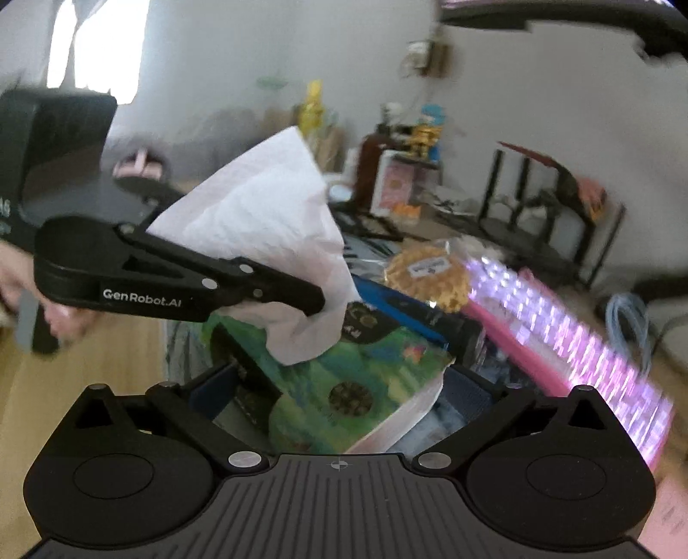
the surface at (451, 485) depth (cm) ... 4.5
distance the surface at (270, 200) to the surface at (231, 170) (cm) ... 2.6
the surface at (130, 78) z-depth (cm) ... 161.4
